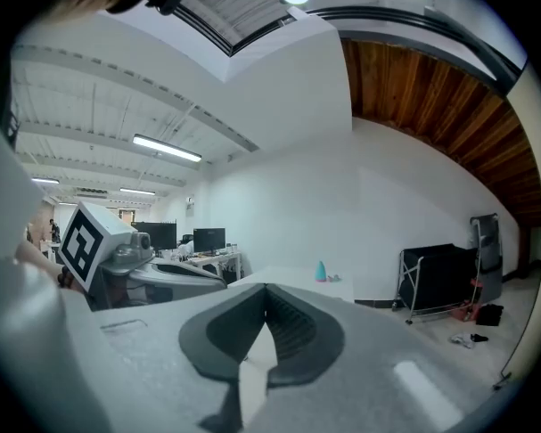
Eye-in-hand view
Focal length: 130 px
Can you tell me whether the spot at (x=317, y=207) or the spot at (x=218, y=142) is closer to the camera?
The spot at (x=317, y=207)
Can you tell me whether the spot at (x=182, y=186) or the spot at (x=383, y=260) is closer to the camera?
The spot at (x=383, y=260)
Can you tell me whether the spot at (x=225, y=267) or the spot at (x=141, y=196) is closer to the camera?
The spot at (x=225, y=267)
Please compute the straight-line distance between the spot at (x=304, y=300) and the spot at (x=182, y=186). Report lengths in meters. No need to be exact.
4.8 m
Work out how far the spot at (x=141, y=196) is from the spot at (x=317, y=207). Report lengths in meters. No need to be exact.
6.1 m
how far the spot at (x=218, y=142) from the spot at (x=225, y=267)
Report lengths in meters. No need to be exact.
2.5 m
